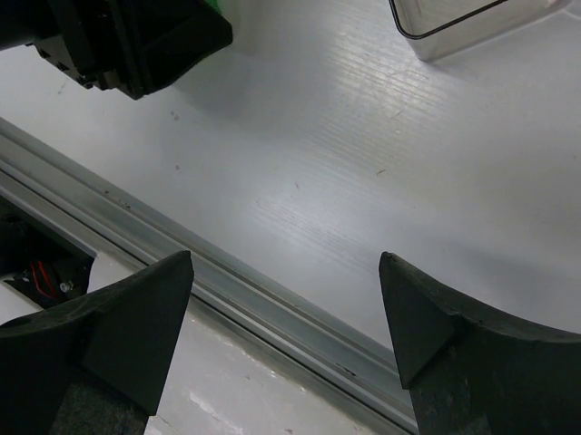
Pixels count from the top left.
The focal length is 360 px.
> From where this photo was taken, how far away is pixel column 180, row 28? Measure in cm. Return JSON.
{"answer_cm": 19.4}
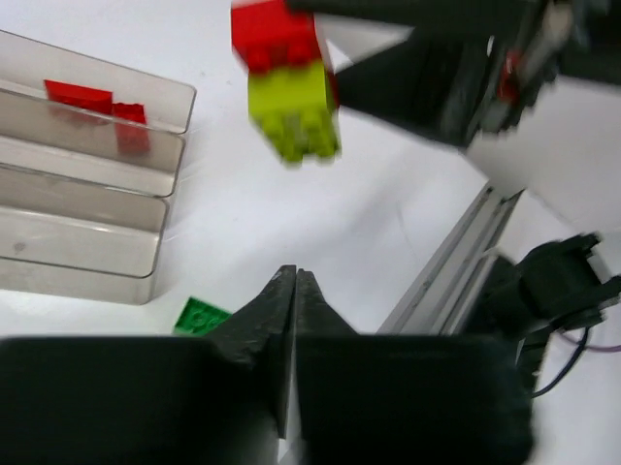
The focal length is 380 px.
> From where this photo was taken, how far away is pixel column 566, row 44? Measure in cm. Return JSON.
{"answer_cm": 11.9}
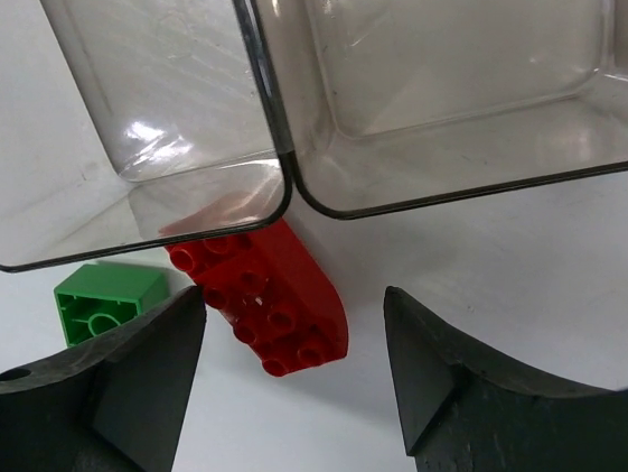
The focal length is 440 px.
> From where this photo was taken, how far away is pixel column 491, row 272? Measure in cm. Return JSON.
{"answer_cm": 14.9}
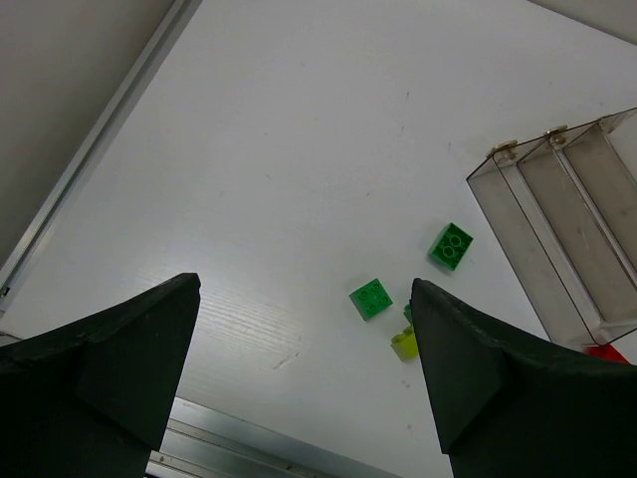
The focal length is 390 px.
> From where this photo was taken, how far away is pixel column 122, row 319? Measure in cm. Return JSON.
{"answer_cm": 9.7}
